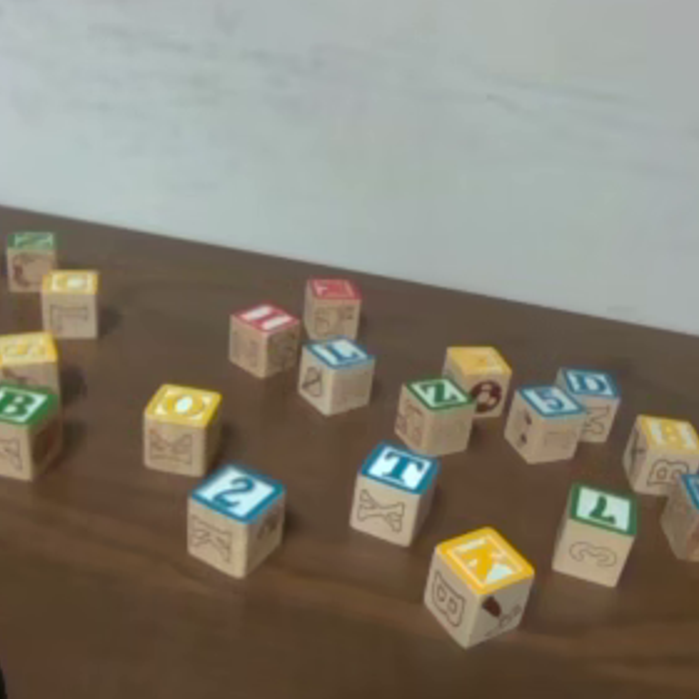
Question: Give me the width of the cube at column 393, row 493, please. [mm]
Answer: Roughly 33 mm.

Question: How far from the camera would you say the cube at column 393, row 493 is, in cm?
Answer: About 35.0 cm from the camera.

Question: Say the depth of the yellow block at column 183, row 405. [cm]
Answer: 37.7 cm.

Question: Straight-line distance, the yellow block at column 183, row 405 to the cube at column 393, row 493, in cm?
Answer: Estimated: 10.8 cm.

